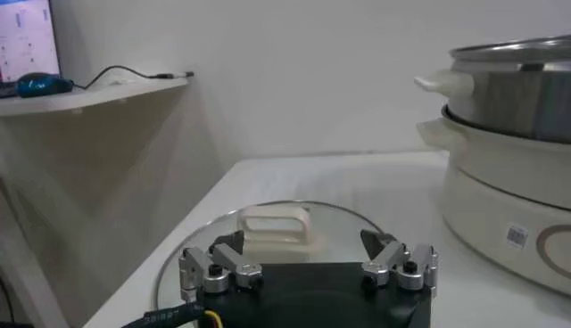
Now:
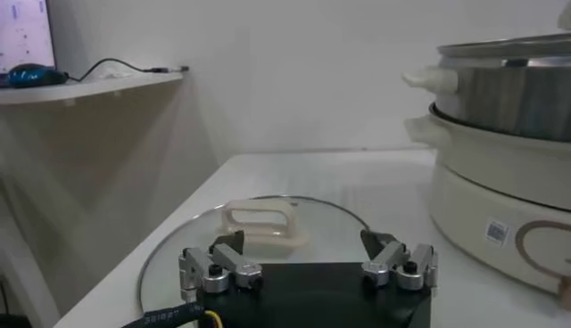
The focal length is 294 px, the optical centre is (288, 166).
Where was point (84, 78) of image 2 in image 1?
[90, 86]
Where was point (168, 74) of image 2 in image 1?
[173, 80]
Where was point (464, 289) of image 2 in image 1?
[484, 293]
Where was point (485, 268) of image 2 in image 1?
[504, 272]
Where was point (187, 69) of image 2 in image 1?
[192, 74]
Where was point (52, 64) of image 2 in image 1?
[57, 72]
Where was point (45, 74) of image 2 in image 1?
[52, 83]
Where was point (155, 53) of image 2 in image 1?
[160, 60]
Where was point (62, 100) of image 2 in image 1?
[69, 109]
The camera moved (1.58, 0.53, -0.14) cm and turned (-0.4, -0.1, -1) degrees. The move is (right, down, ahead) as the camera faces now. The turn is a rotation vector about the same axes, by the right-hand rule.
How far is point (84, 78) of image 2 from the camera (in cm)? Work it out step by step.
Same point in image 1: (90, 86)
Lens distortion: small
Corrected for the turn = (90, 86) rotated by (0.4, 0.1, 1) degrees = (92, 80)
Parallax in x = 92 - 84 = 8 px, too small to triangulate
Depth ≈ 60.4 cm
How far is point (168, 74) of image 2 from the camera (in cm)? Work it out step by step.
Same point in image 1: (173, 80)
Lens distortion: small
Corrected for the turn = (173, 80) rotated by (0.4, 0.1, 1) degrees = (175, 76)
Parallax in x = 175 - 168 = 7 px, too small to triangulate
Depth ≈ 63.1 cm
